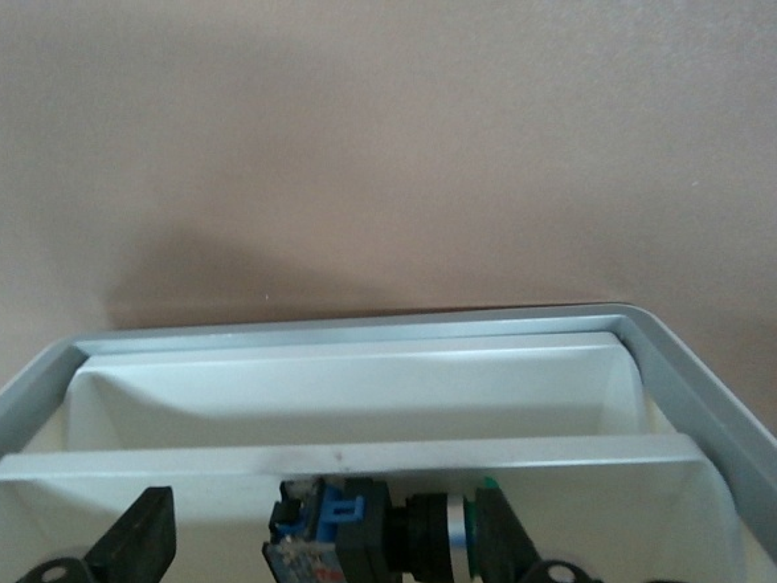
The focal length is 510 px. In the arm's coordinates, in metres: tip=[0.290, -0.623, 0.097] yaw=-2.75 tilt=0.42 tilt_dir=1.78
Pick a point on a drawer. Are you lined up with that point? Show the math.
Drawer: pixel (354, 398)
Going straight down, the gripper lands at: (325, 517)
Gap right in the image: about 0.002 m
Gap up in the image: about -0.016 m (measured parallel to the ground, though from here the point appears above the landing spot)
Image right, in the arm's axes = (cos(yaw), sin(yaw)) = (cos(-2.75), sin(-2.75)) = (-0.924, -0.382)
Image up, in the arm's axes = (-sin(yaw), cos(yaw)) = (0.382, -0.924)
Move = gap right * image right + gap up * image up = 0.002 * (-0.924, -0.382) + (-0.016) * (0.382, -0.924) = (-0.008, 0.014) m
Goal = tip + move = (0.290, -0.623) + (-0.008, 0.014) = (0.282, -0.609) m
Distance to move = sqrt((-0.008)^2 + 0.014^2) = 0.016 m
Lined up (within 0.02 m)? 0.016 < 0.02, so yes
